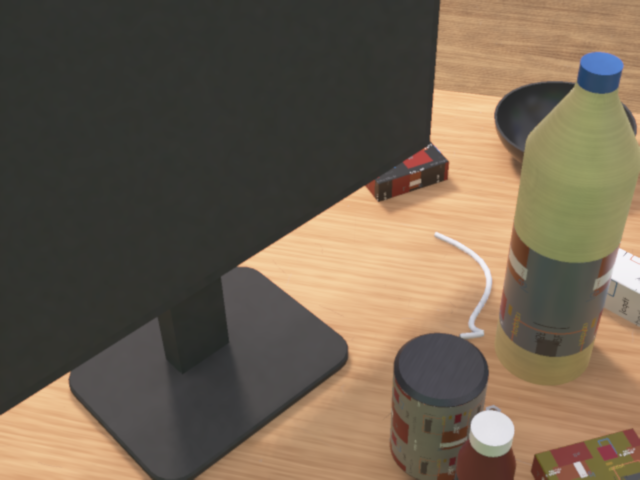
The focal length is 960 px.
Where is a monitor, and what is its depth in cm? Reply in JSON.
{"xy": [183, 196], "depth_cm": 73.8}
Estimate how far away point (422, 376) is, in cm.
73.6
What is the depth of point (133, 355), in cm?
88.8
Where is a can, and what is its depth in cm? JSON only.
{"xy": [435, 403], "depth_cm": 72.1}
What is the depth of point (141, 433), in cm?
82.4
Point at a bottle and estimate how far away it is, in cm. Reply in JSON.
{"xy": [567, 228], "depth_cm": 73.7}
